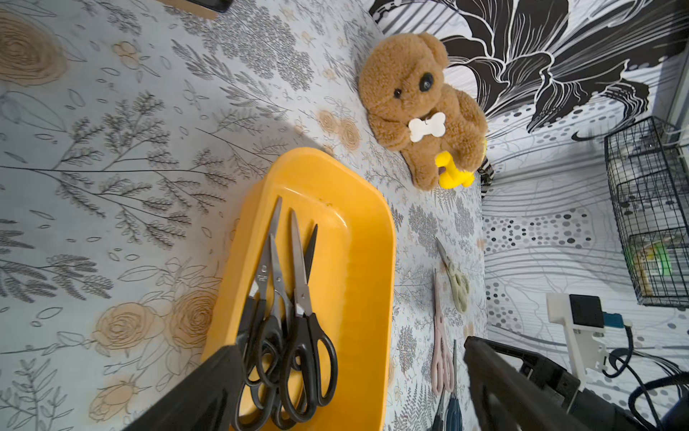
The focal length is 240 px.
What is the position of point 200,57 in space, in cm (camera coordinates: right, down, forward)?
(-12.7, -12.7, 20.7)

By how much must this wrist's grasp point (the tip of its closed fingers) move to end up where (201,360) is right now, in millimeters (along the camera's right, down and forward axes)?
(-107, 47, 81)

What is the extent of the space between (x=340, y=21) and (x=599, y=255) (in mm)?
826

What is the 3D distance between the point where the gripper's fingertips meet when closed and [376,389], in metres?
0.18

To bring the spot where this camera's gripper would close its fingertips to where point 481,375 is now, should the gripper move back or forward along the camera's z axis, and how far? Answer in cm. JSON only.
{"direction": "back", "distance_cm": 2.0}

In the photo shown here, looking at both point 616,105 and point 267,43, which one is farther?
point 616,105

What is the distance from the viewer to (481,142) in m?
0.38

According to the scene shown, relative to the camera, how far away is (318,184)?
0.26 meters

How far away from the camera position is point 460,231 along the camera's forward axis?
0.62 metres

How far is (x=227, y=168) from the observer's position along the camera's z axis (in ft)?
0.70

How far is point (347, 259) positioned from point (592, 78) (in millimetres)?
645

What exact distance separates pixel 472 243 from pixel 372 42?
0.54m

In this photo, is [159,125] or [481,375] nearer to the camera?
[481,375]

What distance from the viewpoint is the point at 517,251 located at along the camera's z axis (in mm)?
766

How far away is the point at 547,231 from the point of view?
2.402 feet

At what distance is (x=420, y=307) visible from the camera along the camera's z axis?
0.43m

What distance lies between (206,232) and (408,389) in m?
0.37

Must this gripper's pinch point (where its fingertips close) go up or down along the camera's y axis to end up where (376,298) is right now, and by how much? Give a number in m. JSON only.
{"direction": "down", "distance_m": 0.032}

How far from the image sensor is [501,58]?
0.50 m

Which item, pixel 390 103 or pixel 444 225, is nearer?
pixel 390 103

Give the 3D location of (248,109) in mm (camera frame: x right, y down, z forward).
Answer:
(-97, -97, 234)

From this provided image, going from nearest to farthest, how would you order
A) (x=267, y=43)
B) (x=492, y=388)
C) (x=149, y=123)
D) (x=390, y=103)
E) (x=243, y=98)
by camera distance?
(x=492, y=388) < (x=149, y=123) < (x=243, y=98) < (x=267, y=43) < (x=390, y=103)

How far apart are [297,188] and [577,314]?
1.116ft

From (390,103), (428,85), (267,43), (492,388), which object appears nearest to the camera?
(492,388)

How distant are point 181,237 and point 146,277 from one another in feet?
0.11

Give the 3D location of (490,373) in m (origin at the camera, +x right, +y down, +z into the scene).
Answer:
(0.042, 0.044, 0.072)

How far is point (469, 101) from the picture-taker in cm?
40.7
